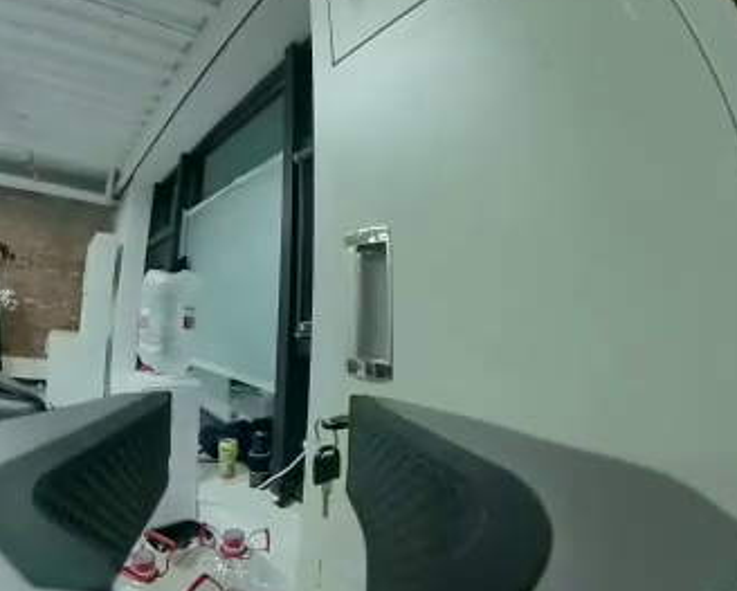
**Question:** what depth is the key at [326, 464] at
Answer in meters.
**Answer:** 0.229

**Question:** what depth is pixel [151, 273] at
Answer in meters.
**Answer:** 1.304

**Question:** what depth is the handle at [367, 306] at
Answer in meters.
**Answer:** 0.252

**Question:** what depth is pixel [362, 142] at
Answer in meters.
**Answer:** 0.262

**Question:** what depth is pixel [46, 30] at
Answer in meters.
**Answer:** 1.050

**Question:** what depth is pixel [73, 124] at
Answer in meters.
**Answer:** 2.113

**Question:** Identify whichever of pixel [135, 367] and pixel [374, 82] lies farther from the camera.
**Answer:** pixel [135, 367]

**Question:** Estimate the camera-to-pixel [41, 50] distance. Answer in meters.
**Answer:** 1.184

